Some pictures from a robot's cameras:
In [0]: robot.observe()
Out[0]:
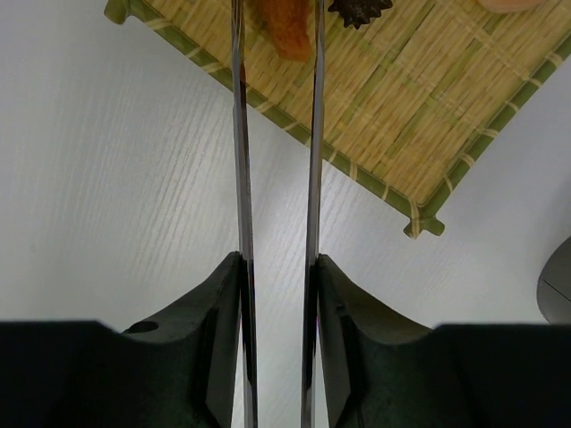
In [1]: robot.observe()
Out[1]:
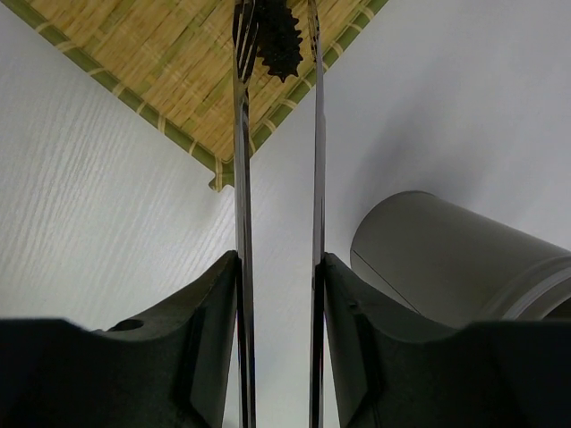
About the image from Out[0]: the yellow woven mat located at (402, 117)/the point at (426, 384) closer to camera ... the point at (426, 384)
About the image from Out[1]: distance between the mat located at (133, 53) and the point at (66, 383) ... 8.4 inches
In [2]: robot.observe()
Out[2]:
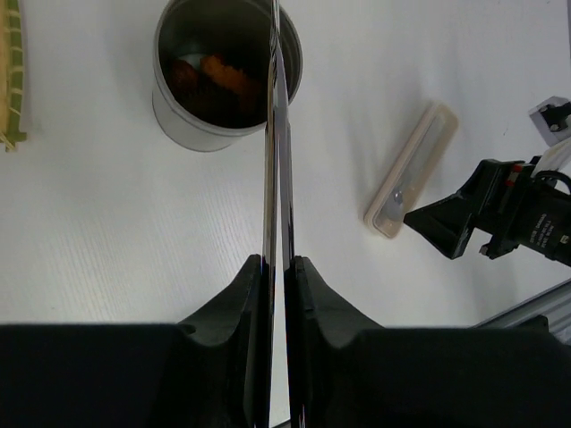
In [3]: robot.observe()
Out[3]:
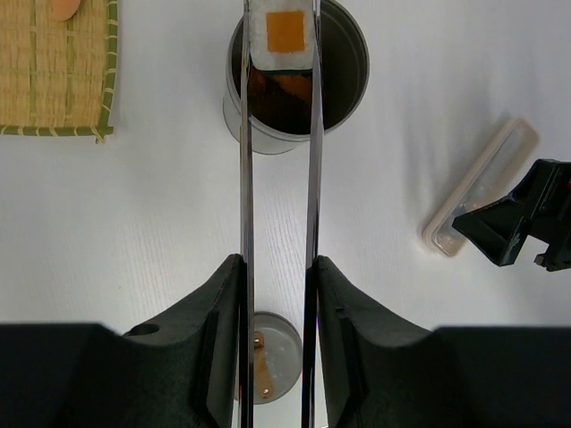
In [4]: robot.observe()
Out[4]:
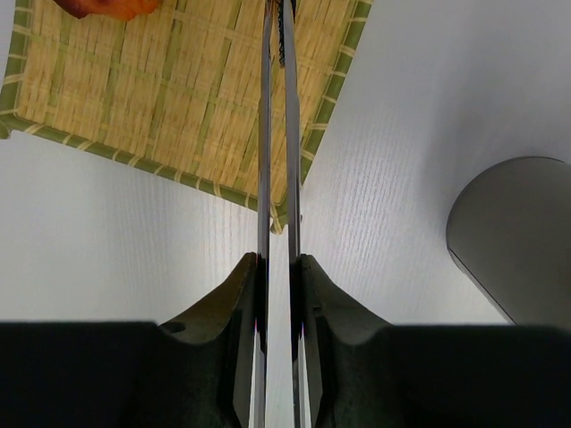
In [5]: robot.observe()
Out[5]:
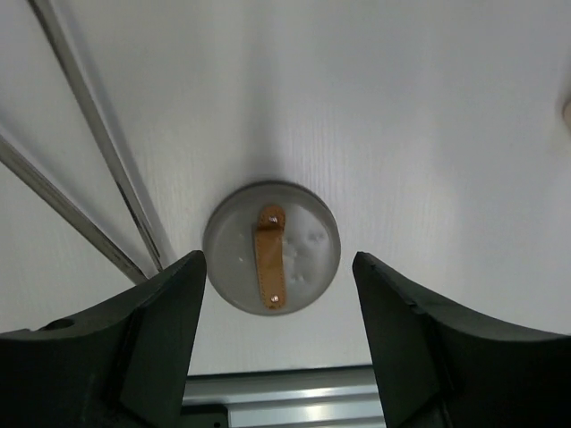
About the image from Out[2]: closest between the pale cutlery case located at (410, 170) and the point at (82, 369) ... the point at (82, 369)
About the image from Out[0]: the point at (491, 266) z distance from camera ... 9.8 inches
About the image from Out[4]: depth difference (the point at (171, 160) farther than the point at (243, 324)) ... 6.6 inches
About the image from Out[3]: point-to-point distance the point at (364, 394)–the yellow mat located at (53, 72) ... 16.4 inches
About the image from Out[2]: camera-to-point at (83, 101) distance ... 13.5 inches
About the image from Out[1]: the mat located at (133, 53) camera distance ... 8.2 inches
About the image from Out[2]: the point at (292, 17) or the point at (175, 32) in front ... the point at (175, 32)
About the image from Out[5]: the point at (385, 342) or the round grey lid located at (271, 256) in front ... the point at (385, 342)
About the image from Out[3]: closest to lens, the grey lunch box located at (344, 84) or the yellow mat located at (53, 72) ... the grey lunch box
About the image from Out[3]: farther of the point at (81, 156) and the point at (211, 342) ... the point at (81, 156)
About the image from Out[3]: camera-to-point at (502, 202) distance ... 12.5 inches
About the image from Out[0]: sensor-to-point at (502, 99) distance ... 7.9 inches
